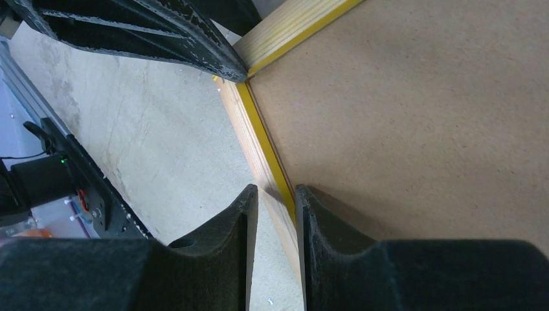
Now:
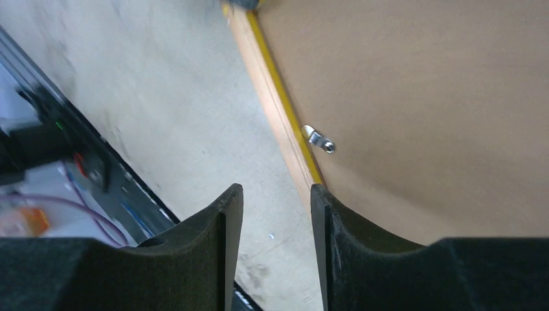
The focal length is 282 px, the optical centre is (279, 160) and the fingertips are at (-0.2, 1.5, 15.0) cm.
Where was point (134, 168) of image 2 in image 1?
[135, 210]
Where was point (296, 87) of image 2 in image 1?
[291, 161]
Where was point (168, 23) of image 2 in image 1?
[164, 77]
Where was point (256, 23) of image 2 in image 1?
[248, 93]
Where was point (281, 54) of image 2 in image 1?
[274, 124]
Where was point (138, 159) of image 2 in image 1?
[138, 202]
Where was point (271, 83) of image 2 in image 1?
[262, 155]
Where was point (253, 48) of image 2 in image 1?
[244, 119]
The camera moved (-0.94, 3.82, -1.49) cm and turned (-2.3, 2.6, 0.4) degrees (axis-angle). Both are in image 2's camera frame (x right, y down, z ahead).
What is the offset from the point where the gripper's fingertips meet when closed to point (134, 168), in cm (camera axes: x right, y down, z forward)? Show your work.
Same point in image 1: (135, 210)
Lens distortion: small
With the camera's turn undone = (135, 210) rotated by (2.3, -2.6, -0.4) degrees = (120, 201)
Shift in y = 201 − 168 = 33 px
Pixels from centre = 201 − 160 = 41 px
Depth = (focal length × move down − pixels from centre × move ahead) / shift = (282 × 3.82 − 41 × (-1.49)) / 33 = (1077.24 − (-61.09)) / 33 = 1138.33 / 33 = 34.5 cm
Right of the camera ≈ -18.0 cm
Down from the camera ≈ 1.0 cm
From the fingertips = (right, down, depth) − fingertips = (-18.0, 1.0, 34.5) − (-0.2, 1.5, 15.0) = (-17.8, -0.5, 19.5) cm
Would the fingertips close on that exact spot? no
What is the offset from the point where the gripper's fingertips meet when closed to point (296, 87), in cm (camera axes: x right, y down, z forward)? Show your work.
Same point in image 1: (291, 161)
Lens distortion: small
With the camera's turn undone = (291, 161) rotated by (2.3, -2.6, -0.4) degrees = (278, 150)
Shift in y = 150 − 87 = 63 px
Pixels from centre = 150 − 160 = -10 px
Depth = (focal length × move down − pixels from centre × move ahead) / shift = (282 × 3.82 − (-10) × (-1.49)) / 63 = (1077.24 − 14.9) / 63 = 1062.34 / 63 = 16.9 cm
Right of the camera = (x − centre x) × depth / focal length = (296 − 279) × 16.9 / 282 = 1.0 cm
Down from the camera = (y − centre y) × depth / focal length = (87 − 160) × 16.9 / 282 = -4.4 cm
From the fingertips = (right, down, depth) − fingertips = (1.0, -4.4, 16.9) − (-0.2, 1.5, 15.0) = (1.2, -5.9, 1.9) cm
Would the fingertips close on that exact spot? no
